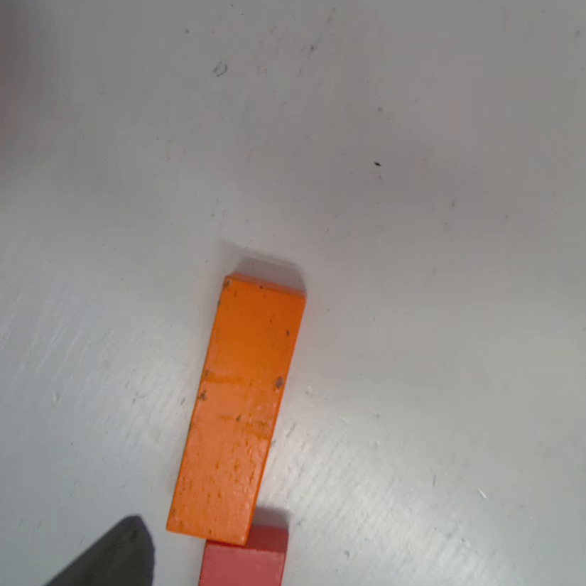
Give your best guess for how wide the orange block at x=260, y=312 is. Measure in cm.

3

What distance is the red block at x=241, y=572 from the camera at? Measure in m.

0.18

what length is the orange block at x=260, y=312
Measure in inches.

4

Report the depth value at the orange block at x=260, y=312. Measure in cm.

17

